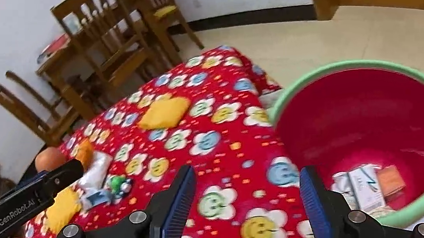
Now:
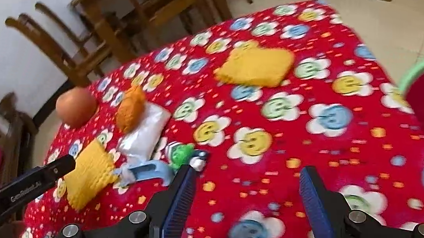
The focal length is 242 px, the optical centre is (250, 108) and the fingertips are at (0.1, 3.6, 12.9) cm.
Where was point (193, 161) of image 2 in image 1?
[122, 186]
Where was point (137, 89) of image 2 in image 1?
[86, 141]
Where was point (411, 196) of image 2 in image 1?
[256, 188]
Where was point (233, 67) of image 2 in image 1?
[148, 117]
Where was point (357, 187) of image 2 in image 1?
[216, 187]
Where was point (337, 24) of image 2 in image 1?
[228, 66]
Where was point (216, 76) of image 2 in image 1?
[140, 125]
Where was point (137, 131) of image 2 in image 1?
[89, 171]
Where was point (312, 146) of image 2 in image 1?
[191, 163]
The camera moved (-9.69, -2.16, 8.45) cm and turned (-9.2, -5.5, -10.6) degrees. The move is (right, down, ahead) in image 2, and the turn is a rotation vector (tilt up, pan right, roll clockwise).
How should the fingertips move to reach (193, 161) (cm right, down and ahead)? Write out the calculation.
Same point in image 1: (122, 186)
Lens distortion: too large to triangulate
Depth ≈ 20.6 cm
Right of the camera ≈ -5.0 cm
Down from the camera ≈ 4.7 cm
From the fingertips = (right, down, depth) − fingertips = (-5.0, 4.7, 20.6) − (0.1, 3.6, 12.9) = (-5.1, 1.1, 7.7) cm
Between the fingers? no
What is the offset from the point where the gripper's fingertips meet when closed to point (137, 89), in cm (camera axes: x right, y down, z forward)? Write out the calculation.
Same point in image 1: (86, 141)
Lens distortion: too large to triangulate
Depth ≈ 24.2 cm
Right of the camera ≈ -12.3 cm
Down from the camera ≈ -2.1 cm
From the fingertips = (right, down, depth) − fingertips = (-12.3, -2.1, 24.2) − (0.1, 3.6, 12.9) = (-12.4, -5.7, 11.3) cm
Between the fingers? no
